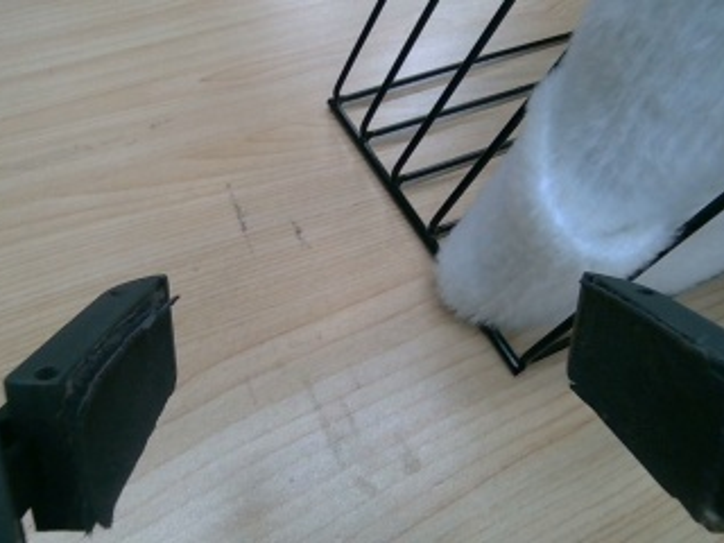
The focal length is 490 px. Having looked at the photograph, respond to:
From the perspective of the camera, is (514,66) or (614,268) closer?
(614,268)

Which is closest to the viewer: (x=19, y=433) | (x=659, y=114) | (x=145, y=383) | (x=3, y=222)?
(x=19, y=433)

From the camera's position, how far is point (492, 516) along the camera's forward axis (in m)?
0.155

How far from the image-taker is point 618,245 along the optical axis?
0.451 ft

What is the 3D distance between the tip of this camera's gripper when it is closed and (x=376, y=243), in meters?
0.096

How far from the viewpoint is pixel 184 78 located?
0.854 feet

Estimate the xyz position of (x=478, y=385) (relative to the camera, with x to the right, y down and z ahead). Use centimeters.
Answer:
(4.1, 4.0, 17.8)

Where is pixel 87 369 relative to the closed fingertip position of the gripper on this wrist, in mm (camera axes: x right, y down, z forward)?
(-37, 6, -50)

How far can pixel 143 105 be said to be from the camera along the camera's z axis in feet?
0.809

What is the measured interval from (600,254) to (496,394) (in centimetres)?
6.4

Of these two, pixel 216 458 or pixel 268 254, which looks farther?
pixel 268 254

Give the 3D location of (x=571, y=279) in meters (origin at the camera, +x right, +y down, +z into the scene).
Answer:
(0.059, 0.002, 0.145)

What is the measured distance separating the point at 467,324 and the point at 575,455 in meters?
0.056

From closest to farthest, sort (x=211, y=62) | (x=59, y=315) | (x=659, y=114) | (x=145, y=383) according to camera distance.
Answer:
(x=145, y=383)
(x=659, y=114)
(x=59, y=315)
(x=211, y=62)

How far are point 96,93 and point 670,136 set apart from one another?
0.844ft

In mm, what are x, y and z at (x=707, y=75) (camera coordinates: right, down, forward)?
(76, -43, 115)

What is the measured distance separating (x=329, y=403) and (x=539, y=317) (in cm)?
7.7

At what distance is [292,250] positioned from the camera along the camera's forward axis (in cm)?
20.3

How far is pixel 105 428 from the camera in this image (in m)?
0.068

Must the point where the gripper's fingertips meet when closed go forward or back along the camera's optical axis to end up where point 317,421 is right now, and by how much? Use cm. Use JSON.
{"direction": "forward", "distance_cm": 5.2}

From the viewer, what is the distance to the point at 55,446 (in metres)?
0.060

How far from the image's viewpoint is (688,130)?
12.2 cm

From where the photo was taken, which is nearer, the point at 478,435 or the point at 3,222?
the point at 478,435

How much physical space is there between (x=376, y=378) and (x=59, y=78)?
0.237 m

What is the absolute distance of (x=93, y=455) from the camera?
65 millimetres

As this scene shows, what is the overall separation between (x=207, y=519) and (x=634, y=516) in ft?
0.433

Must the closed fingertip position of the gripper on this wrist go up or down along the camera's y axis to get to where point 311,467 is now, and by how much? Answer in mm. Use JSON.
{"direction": "down", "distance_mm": 56}
